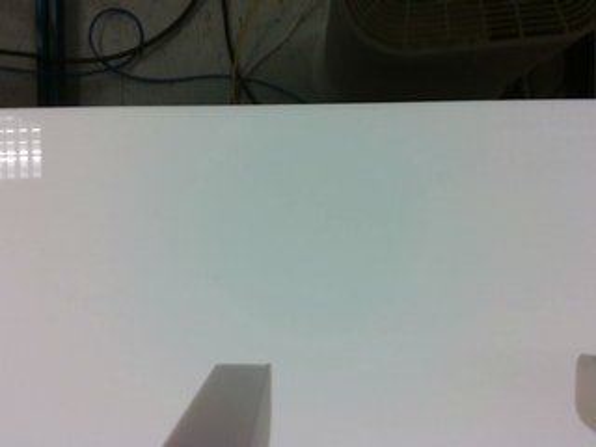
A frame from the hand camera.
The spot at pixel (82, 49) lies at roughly 1297 millimeters from the camera.
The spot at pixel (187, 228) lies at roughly 348 millimeters from the camera.
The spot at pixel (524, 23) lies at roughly 879 millimeters from the camera.
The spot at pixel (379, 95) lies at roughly 1074 millimeters from the camera.
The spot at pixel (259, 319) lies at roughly 348 millimeters from the camera.
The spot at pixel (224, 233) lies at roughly 348 millimeters from the camera.
